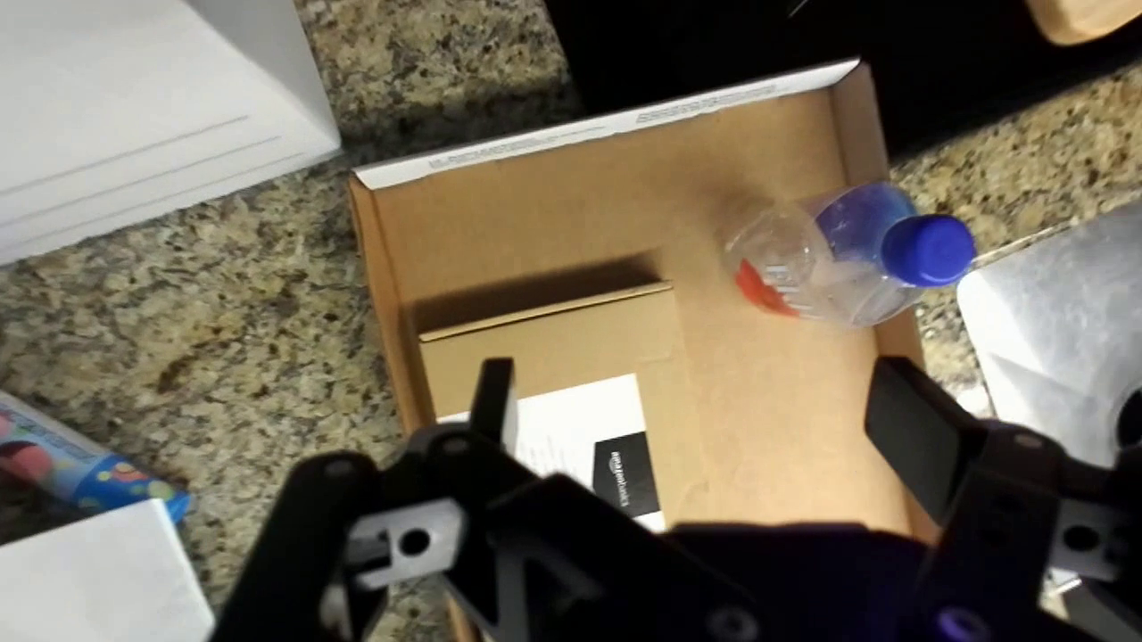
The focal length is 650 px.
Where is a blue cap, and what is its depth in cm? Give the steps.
Position in the image: (930, 246)
Opposite edges: (927, 216), (927, 286)
Span in pixels = 286 − 216 = 70 px
Physical span ≈ 2.9 cm
Depth = focal length × physical span ÷ span in pixels = 650 × 2.9 ÷ 70 = 26.9 cm
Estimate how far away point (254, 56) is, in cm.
25.9
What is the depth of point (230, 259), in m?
0.41
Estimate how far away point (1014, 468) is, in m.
0.11
